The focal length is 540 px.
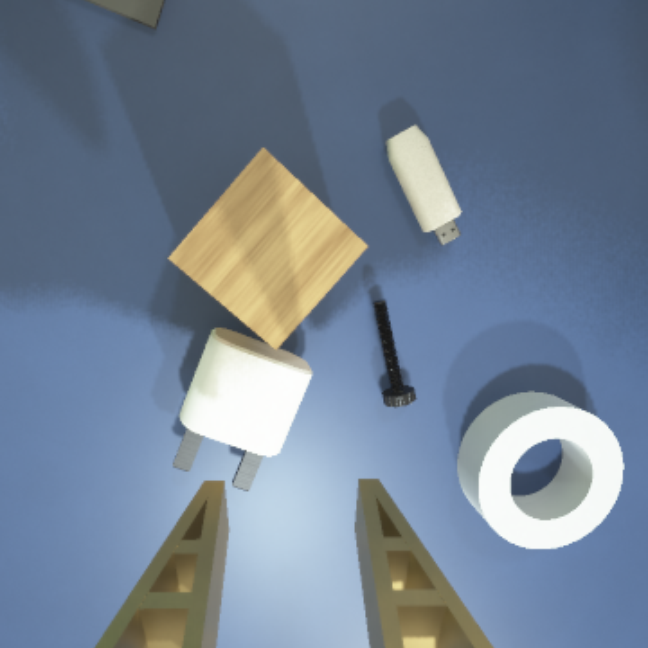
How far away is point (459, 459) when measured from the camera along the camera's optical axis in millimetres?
212

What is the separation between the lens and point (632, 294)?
21.4cm

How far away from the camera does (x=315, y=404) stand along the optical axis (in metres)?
0.201

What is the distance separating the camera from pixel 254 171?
0.146 m

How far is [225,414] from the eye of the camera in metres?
0.169

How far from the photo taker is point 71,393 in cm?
18.6

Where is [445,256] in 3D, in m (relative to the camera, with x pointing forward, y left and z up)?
(0.200, -0.044, 0.024)

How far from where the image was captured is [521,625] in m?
0.231

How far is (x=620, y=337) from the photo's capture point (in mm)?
216
